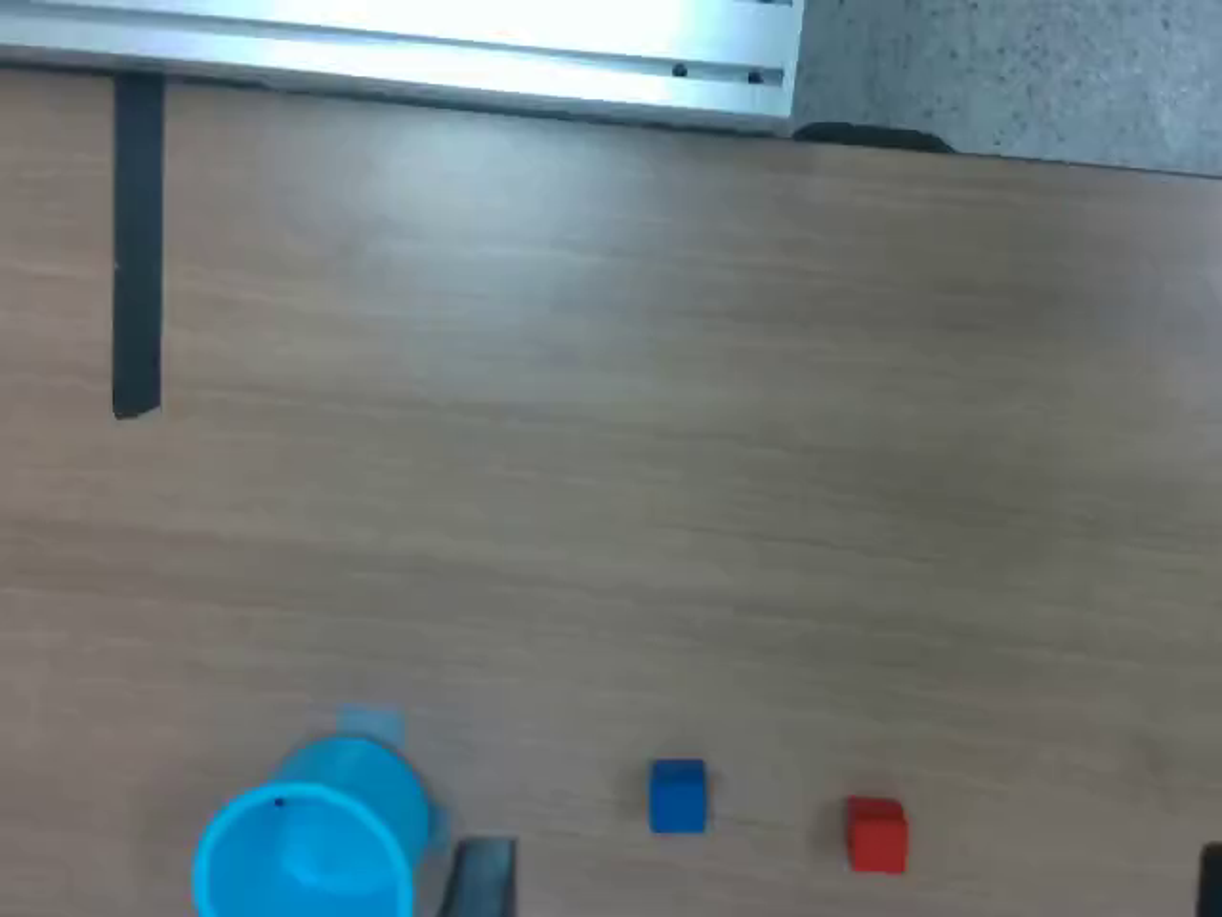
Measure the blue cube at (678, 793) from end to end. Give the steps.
Real size ≈ 3.3 cm
Edge pixels: (678, 761), (678, 831)
Size in the image = 831 − 761 = 70 px
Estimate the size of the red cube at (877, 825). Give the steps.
Real size ≈ 3.3 cm
Edge pixels: (877, 799), (877, 872)
Size in the image = 872 − 799 = 73 px
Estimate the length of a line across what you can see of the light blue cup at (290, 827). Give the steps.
Real size ≈ 10.5 cm
Edge pixels: (209, 827), (430, 827)
Size in the image = 430 − 209 = 221 px
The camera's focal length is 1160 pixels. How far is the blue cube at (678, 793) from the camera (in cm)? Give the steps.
Distance from the camera = focal length × real size / size in the image = 1160 × 3.3 / 70 = 54.7 cm
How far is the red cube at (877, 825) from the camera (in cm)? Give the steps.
Distance from the camera = focal length × real size / size in the image = 1160 × 3.3 / 73 = 52.4 cm
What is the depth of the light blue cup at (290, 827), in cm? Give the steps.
Distance from the camera = focal length × real size / size in the image = 1160 × 10.5 / 221 = 55.1 cm
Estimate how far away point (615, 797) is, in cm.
58.3
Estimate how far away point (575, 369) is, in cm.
54.4
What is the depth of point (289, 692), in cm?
58.3
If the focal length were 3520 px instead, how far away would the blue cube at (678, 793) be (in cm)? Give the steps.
Distance from the camera = focal length × real size / size in the image = 3520 × 3.3 / 70 = 165.9 cm
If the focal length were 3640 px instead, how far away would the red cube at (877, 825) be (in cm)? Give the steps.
Distance from the camera = focal length × real size / size in the image = 3640 × 3.3 / 73 = 164.5 cm
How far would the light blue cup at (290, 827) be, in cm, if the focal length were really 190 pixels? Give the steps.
Distance from the camera = focal length × real size / size in the image = 190 × 10.5 / 221 = 9.0 cm
